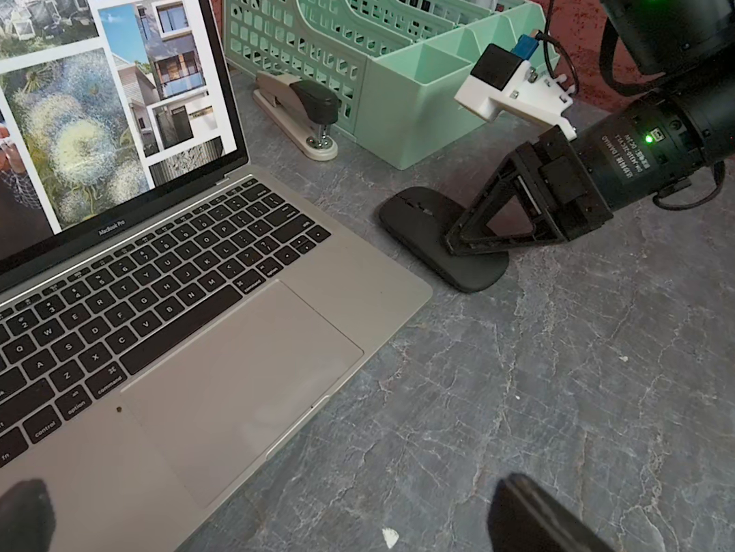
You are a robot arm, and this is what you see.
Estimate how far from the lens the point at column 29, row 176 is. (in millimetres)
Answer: about 287 mm
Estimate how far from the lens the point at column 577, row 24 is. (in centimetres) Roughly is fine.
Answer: about 68 cm
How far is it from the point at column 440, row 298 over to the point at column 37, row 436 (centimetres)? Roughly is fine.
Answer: about 29 cm
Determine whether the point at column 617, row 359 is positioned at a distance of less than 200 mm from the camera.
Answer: no
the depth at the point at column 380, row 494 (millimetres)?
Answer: about 274 mm
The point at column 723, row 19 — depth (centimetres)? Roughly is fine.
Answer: about 29 cm
